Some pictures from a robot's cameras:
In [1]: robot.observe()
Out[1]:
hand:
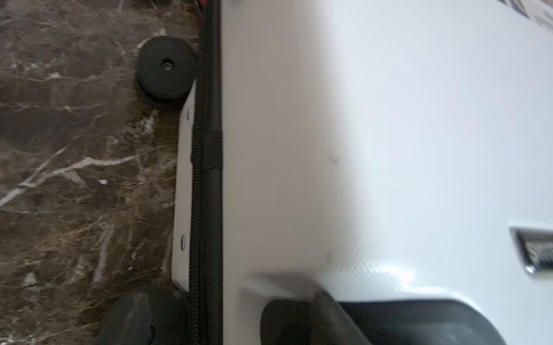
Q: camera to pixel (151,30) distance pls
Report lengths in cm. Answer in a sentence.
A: From the lens, pixel (151,30) is about 30.6 centimeters away.
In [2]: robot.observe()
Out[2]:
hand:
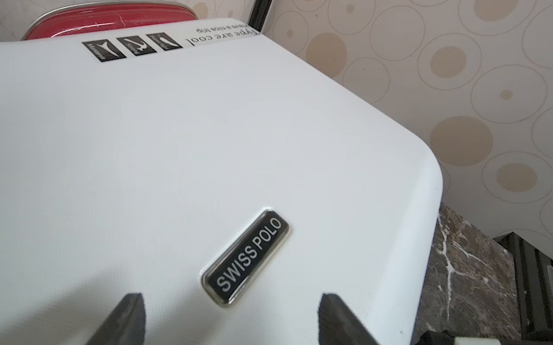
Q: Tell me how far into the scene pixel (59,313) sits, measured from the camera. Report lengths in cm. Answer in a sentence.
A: In this image, the depth of pixel (59,313) is roughly 9.5 centimeters.
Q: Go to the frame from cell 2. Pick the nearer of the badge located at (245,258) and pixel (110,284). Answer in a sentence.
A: Of the two, the badge located at (245,258) and pixel (110,284), the one nearest the camera is pixel (110,284).
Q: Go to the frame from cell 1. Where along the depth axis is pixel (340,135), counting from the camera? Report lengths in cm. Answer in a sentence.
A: The distance from the camera to pixel (340,135) comes out to 10.0 centimeters.
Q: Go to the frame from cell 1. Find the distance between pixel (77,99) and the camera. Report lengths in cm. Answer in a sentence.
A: Pixel (77,99) appears at a camera distance of 24.6 centimeters.
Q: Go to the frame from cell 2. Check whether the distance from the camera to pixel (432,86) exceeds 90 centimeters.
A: nope
